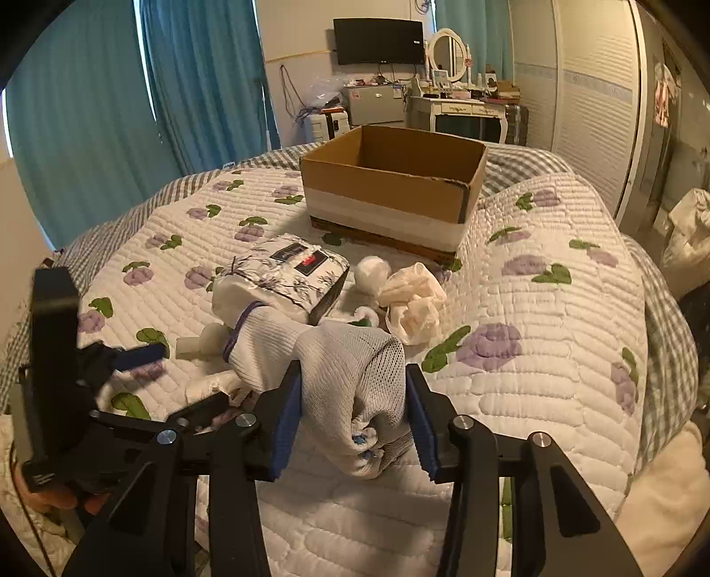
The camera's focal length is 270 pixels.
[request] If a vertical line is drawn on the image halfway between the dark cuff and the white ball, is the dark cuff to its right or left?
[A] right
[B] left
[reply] B
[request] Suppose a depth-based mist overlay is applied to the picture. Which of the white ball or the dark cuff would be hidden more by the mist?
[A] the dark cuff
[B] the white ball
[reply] B
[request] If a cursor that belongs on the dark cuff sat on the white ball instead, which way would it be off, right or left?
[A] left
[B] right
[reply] B
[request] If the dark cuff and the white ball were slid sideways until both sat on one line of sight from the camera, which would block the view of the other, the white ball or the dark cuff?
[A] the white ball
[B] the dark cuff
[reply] B
